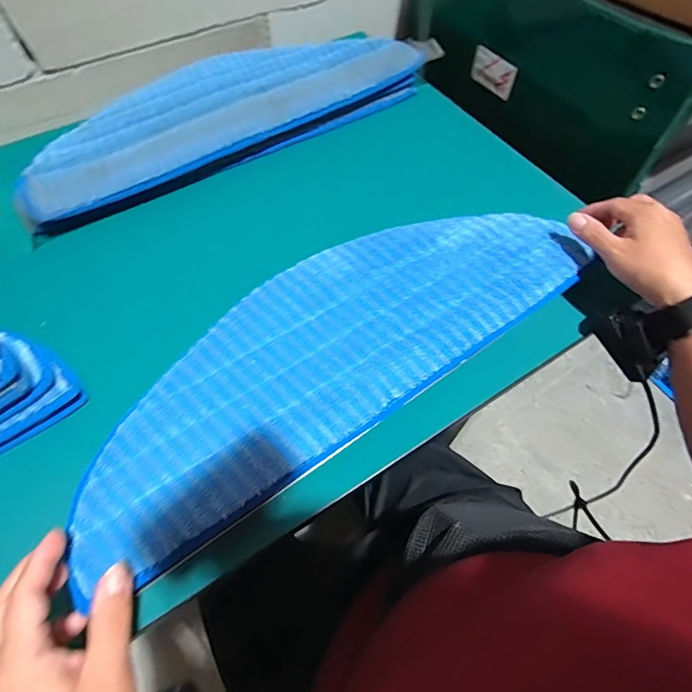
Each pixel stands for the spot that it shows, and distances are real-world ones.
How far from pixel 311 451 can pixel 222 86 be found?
47.3 cm

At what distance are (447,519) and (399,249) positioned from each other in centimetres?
26.0

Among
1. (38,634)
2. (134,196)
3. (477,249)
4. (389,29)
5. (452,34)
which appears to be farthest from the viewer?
(389,29)

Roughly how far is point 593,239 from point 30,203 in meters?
0.556

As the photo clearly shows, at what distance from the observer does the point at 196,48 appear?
61.7 centimetres

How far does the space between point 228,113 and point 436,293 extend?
1.128 feet

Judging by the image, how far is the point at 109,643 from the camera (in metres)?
0.237

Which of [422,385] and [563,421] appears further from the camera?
[563,421]

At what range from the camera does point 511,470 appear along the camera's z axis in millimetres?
1091

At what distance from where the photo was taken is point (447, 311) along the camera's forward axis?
1.276 ft

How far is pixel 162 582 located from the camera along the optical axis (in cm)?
31.2

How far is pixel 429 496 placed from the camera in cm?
54.6

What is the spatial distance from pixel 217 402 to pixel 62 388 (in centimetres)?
13.3

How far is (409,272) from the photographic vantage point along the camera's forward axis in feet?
1.352

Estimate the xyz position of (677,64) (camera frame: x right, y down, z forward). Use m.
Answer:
(0.394, -0.335, 0.523)

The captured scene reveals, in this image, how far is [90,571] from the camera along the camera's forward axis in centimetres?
28.5

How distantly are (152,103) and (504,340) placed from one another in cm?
50.0

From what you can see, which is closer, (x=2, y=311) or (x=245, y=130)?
(x=2, y=311)

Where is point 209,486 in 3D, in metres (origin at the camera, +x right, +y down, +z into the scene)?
(-0.097, 0.100, 0.314)

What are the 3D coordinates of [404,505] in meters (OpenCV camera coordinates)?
(0.074, 0.201, 0.552)

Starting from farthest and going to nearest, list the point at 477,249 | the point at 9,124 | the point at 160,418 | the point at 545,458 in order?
1. the point at 545,458
2. the point at 9,124
3. the point at 477,249
4. the point at 160,418

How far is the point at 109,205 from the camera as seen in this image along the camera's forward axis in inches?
18.95
